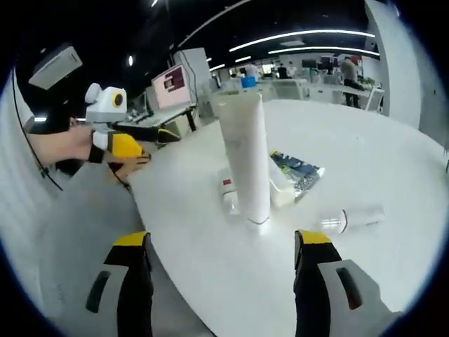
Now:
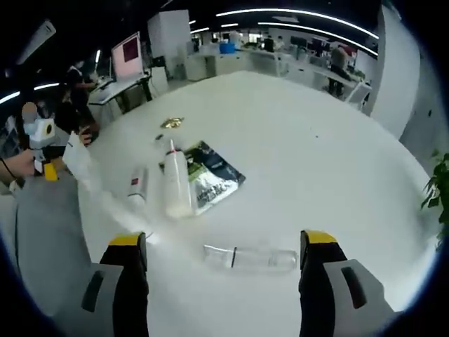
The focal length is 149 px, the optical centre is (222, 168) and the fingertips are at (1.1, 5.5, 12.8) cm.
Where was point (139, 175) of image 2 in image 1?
[229, 176]
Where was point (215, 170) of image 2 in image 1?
[297, 168]
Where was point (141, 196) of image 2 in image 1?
[238, 193]
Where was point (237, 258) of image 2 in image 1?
[348, 215]
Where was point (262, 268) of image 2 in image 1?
[367, 219]
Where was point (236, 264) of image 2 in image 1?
[348, 221]
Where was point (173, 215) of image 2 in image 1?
[278, 204]
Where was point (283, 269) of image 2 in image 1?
[380, 217]
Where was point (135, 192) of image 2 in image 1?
[230, 189]
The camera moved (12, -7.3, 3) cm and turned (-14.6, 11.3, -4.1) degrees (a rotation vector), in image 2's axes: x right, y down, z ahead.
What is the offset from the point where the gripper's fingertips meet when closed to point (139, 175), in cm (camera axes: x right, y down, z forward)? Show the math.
Same point in image 1: (229, 176)
Lens distortion: too large to triangulate
Depth by eye ≈ 26.0 cm
Right of the camera ≈ -16.2 cm
Down from the camera ≈ 1.2 cm
From the fingertips = (right, down, depth) − fingertips = (-16.2, 1.2, 26.0) − (1.1, 5.5, 12.8) = (-17.3, -4.3, 13.2) cm
Between the fingers? no
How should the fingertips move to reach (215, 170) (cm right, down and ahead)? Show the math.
Same point in image 1: (297, 168)
Lens distortion: too large to triangulate
Depth by eye ≈ 28.6 cm
Right of the camera = (x − centre x) × depth / focal length = (215 − 222) × 28.6 / 149 = -1.3 cm
Down from the camera = (y − centre y) × depth / focal length = (170 − 168) × 28.6 / 149 = 0.4 cm
From the fingertips = (right, down, depth) − fingertips = (-1.3, 0.4, 28.6) − (1.1, 5.5, 12.8) = (-2.4, -5.1, 15.8) cm
Between the fingers? no
